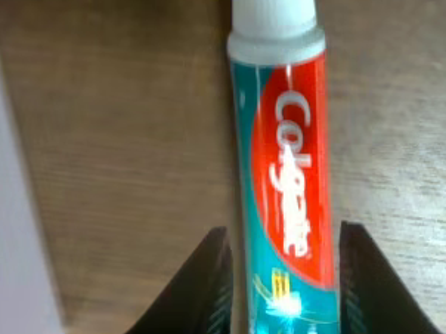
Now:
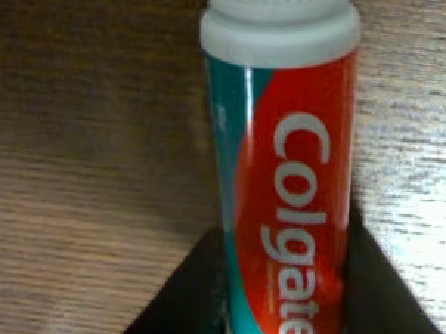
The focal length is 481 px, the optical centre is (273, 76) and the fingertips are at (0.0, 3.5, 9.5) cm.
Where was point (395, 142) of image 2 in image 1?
[362, 120]
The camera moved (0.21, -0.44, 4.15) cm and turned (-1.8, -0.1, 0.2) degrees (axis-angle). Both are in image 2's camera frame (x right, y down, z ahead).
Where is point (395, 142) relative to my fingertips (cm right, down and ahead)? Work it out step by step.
Match in image 1: (362, 120)
Lens distortion: small
Corrected for the turn = (362, 120) rotated by (1.8, 0.1, -0.2) degrees = (363, 105)
Parallax in y = 105 − 142 = -37 px
Pixels from centre = 105 − 76 = 29 px
Depth = (focal length × move down − pixels from centre × move ahead) ÷ parallax = (481 × (-0.44) − 29 × 4.15) ÷ (-37) = (-211.64 − 120.35) ÷ (-37) = -331.99 ÷ (-37) = 9.0 cm
Right of the camera = (x − centre x) × depth ÷ focal length = (395 − 273) × 9.0 ÷ 481 = 2.3 cm
Down from the camera = (y − centre y) × depth ÷ focal length = (142 − 76) × 9.0 ÷ 481 = 1.2 cm
From the fingertips = (right, down, depth) − fingertips = (2.3, 1.2, 9.0) − (0.0, 3.5, 9.5) = (2.3, -2.3, -0.5) cm
Between the fingers? no
